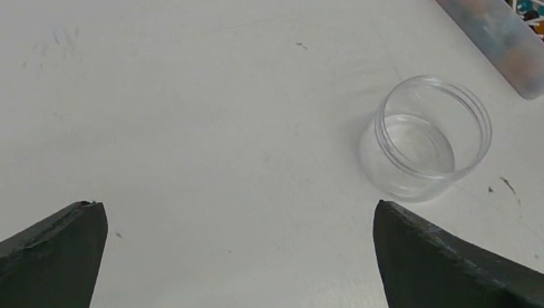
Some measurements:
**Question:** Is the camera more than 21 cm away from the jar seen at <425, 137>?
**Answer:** yep

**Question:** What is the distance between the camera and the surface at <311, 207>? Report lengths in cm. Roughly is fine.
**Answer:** about 39 cm

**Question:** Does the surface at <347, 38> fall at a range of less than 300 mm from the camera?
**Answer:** nope

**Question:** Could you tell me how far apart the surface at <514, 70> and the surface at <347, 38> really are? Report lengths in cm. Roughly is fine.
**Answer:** about 15 cm

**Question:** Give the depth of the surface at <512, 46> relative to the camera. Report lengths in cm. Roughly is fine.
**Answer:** about 43 cm

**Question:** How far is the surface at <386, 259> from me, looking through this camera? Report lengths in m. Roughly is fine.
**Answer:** about 0.14 m

